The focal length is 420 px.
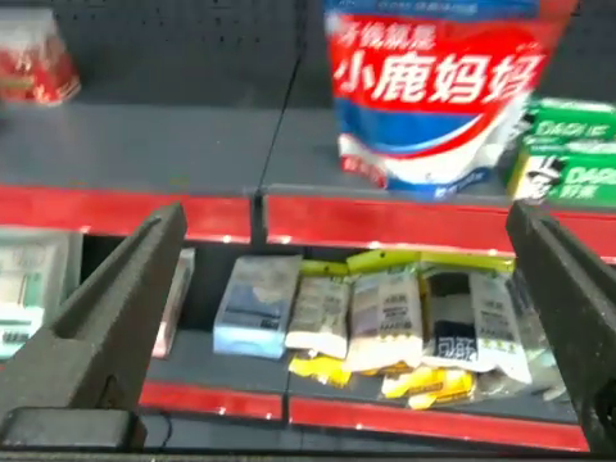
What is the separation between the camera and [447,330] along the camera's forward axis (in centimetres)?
63.6

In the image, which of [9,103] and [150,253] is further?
[9,103]

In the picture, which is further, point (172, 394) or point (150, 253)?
point (172, 394)

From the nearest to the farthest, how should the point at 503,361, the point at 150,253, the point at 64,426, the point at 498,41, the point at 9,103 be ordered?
1. the point at 64,426
2. the point at 150,253
3. the point at 498,41
4. the point at 9,103
5. the point at 503,361

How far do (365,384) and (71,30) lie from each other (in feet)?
2.248

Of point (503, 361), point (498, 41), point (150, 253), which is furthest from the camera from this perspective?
point (503, 361)

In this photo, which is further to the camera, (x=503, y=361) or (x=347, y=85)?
(x=503, y=361)

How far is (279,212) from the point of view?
34.5 centimetres

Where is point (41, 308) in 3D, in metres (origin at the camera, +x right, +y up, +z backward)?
(-0.452, -0.132, -0.714)

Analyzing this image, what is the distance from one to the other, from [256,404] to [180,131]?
466 mm

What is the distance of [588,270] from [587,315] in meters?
0.012

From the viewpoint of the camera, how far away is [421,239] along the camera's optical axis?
1.120 ft

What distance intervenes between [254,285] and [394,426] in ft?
1.091

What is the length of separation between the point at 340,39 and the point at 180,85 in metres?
0.308

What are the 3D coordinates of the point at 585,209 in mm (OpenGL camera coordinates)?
(217, 17, -327)

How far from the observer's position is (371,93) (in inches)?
11.26

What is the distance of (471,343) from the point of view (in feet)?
2.015

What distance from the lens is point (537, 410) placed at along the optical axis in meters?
0.669

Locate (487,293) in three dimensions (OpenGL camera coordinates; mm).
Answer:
(287, -100, -672)

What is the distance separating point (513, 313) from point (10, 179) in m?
0.693

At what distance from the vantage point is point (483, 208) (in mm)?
331

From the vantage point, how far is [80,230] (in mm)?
381

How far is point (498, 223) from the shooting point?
0.332 m
